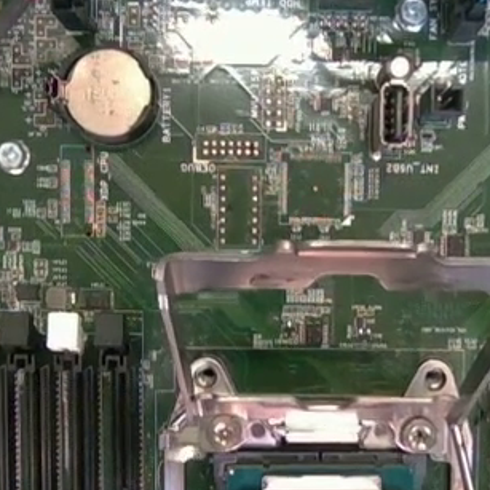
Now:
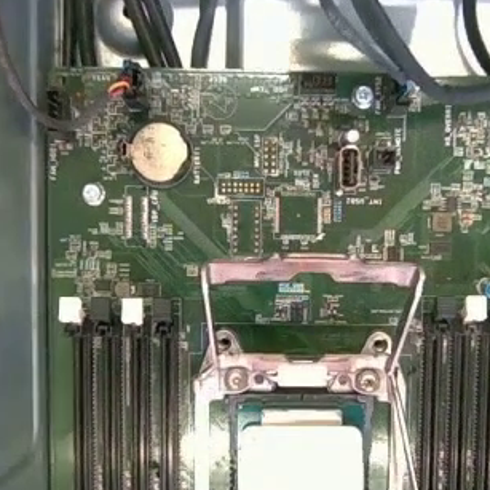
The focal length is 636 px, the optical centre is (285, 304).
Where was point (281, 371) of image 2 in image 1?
[291, 419]
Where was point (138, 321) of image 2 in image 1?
[73, 347]
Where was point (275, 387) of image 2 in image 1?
[281, 442]
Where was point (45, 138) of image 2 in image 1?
out of view
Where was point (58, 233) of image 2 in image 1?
out of view
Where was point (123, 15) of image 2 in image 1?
out of view
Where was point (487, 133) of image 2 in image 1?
out of view
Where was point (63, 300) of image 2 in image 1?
out of view
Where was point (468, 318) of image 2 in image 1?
out of view
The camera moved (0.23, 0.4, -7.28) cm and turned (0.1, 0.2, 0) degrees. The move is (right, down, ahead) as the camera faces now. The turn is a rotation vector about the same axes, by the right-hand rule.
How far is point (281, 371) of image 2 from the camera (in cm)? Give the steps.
Match in image 1: (291, 419)
Lens distortion: small
Corrected for the turn = (291, 419) rotated by (-0.1, -0.2, 0) degrees = (289, 420)
Disparity in y = 420 - 371 = 49 px
Pixels from centre = 420 - 304 = 116 px
Depth = (focal length * move down - pixels from centre * move ahead) / disparity = (636 * 0.4 - 116 * (-7.28)) / 49 = (254.4 - (-844.48)) / 49 = 1098.88 / 49 = 22.4 cm
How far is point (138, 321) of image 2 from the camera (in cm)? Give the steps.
Match in image 1: (73, 347)
Lens distortion: small
Corrected for the turn = (73, 347) rotated by (-0.1, -0.2, 0) degrees = (71, 348)
Disparity in x = 71 - 138 = -67 px
Pixels from centre = 71 - 285 = -214 px
Depth = (focal length * move right - pixels from centre * move ahead) / disparity = (636 * 0.23 - (-214) * (-7.28)) / (-67) = (146.28 - 1557.92) / (-67) = -1411.64 / (-67) = 21.1 cm
